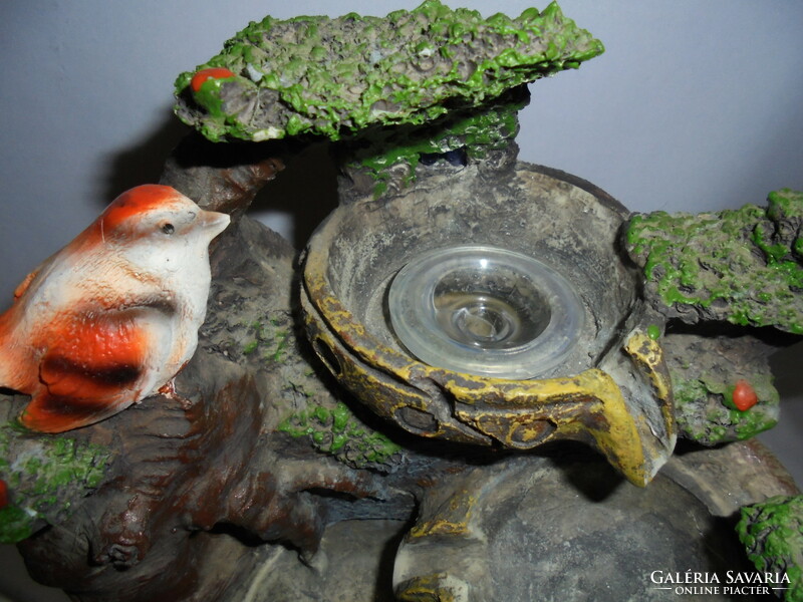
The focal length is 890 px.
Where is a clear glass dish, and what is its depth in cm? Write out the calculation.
Position in the image: (485, 312)
Endpoints: (388, 296), (581, 326)
Apparent size = √((581 - 388)² + (326 - 296)²) = 195 px
True size ≈ 6.4 cm
Distance from the camera = focal length × true size / apparent size = 890 × 6.4 / 195 = 29.2 cm
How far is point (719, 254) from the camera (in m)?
0.264
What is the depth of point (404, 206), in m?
0.297
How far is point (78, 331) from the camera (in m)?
0.226
